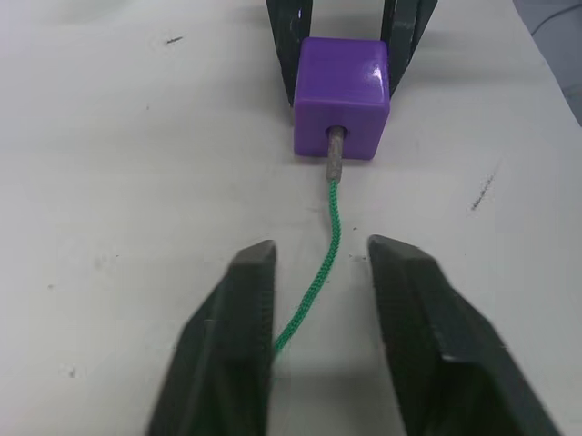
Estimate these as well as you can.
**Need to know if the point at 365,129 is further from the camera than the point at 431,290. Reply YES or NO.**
YES

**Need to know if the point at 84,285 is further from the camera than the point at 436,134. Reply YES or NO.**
NO

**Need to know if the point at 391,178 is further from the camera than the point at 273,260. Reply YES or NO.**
YES

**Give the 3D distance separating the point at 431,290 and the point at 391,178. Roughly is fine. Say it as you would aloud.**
Six centimetres

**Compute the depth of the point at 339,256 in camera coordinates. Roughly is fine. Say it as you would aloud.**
Eleven centimetres

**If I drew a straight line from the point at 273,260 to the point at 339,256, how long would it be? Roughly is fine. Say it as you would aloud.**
Three centimetres

